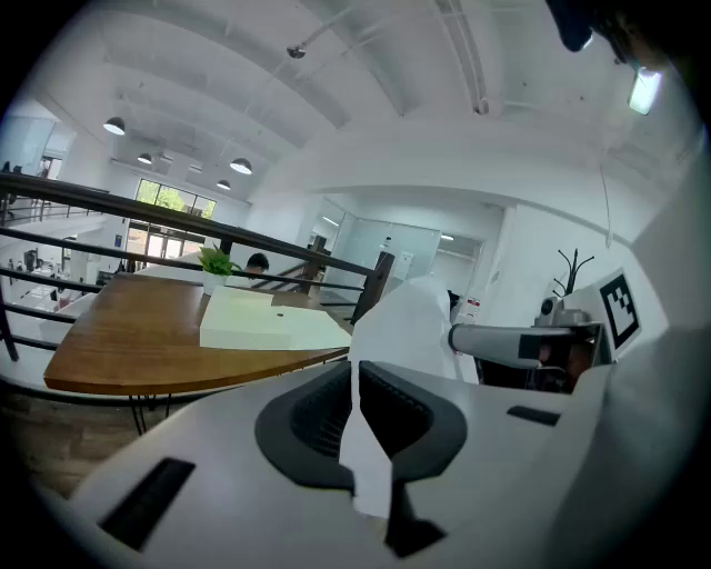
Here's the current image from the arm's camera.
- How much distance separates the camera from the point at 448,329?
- around 13.6 cm
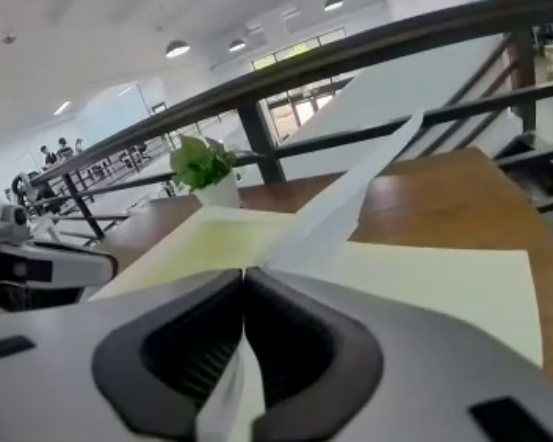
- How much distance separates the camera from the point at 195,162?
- around 47.3 cm
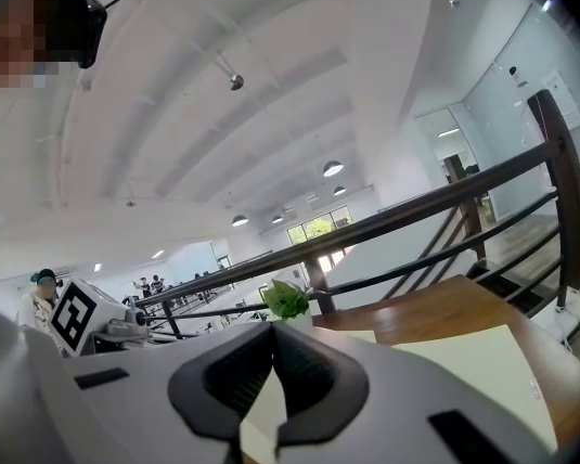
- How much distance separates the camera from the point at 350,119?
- around 367.5 cm
